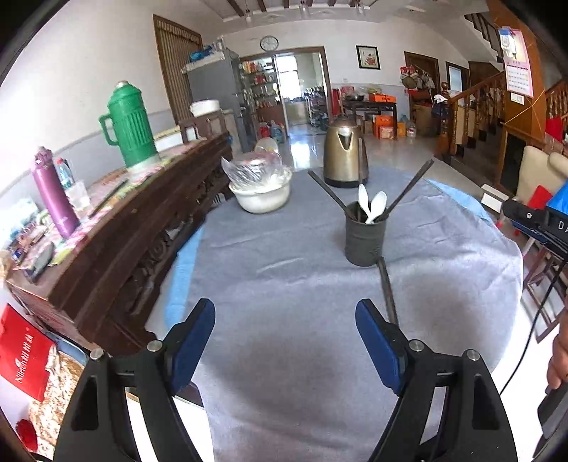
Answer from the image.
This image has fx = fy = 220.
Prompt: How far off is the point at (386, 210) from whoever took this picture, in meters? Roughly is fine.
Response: The depth is 0.34m.

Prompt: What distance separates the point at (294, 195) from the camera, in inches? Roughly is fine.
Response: 26in.

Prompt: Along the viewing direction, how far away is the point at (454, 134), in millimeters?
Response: It's 2043mm away.

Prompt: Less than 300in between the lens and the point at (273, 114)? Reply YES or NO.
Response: YES.

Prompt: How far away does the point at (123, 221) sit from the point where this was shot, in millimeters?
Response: I'd say 331mm.

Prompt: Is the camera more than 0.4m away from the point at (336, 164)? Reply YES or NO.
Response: YES.

